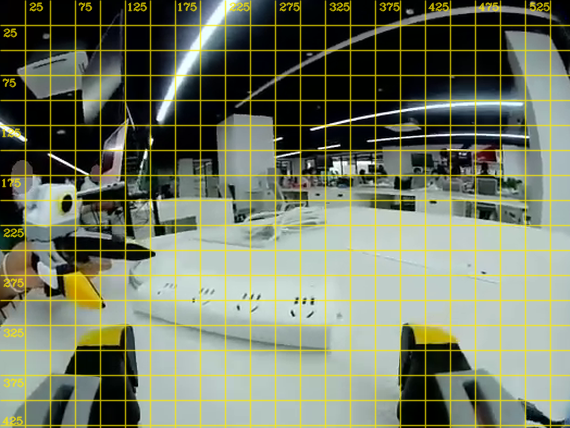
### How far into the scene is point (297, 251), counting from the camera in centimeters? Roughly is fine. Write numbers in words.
Forty-one centimetres.

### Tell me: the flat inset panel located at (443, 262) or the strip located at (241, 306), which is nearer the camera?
The strip.

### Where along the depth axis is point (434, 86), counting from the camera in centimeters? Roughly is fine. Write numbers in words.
Three hundred two centimetres.

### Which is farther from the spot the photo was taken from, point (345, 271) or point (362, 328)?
Point (345, 271).

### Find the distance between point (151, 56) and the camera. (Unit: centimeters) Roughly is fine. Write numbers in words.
Two hundred twenty-five centimetres.

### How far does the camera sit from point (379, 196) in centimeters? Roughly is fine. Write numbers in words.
Two hundred eighty-five centimetres.

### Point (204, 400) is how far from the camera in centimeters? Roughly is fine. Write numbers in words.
Ten centimetres.

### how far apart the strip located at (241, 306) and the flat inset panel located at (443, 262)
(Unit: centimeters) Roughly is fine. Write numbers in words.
Thirty centimetres.

